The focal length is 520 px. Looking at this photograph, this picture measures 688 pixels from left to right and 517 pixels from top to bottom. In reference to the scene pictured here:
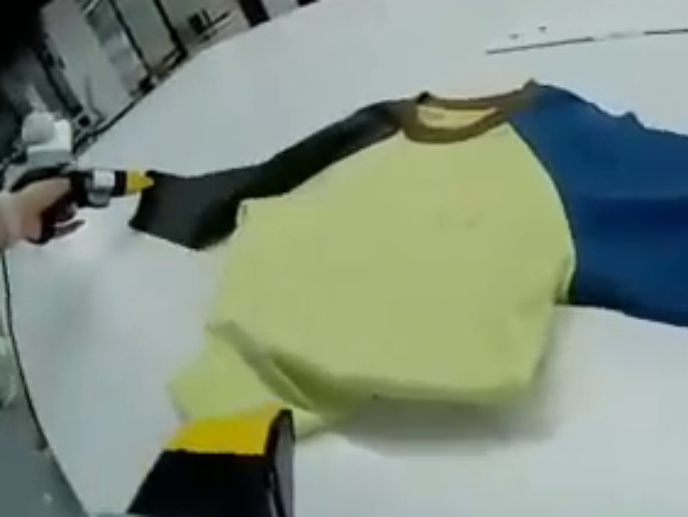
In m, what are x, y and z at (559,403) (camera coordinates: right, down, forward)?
(0.088, 0.065, 0.201)

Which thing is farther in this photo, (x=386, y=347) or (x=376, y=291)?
(x=376, y=291)

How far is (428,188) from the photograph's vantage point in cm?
36.0

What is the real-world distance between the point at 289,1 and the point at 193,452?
331.5cm

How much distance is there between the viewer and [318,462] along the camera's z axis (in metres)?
0.25

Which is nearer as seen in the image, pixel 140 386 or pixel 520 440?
pixel 520 440

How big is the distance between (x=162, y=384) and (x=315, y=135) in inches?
11.49

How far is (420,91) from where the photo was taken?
506mm

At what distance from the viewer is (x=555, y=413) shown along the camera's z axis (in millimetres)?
198

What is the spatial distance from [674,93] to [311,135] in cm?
38.5

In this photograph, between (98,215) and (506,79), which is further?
(98,215)

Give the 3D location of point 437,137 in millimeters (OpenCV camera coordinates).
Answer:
(75, -97, 402)

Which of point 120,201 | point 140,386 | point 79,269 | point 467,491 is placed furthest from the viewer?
point 120,201

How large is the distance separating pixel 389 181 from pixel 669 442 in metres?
0.28

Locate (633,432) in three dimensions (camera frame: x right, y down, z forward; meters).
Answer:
(0.107, 0.073, 0.172)

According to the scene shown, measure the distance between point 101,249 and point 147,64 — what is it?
5.81 meters

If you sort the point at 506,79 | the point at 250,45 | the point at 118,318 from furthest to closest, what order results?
the point at 250,45
the point at 118,318
the point at 506,79

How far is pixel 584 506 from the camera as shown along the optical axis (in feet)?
0.54

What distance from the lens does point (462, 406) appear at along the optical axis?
228mm

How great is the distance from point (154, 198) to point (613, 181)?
1.915ft

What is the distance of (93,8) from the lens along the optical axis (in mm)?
4986

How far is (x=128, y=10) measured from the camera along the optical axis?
533.0 centimetres

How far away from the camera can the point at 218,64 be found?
136.0cm
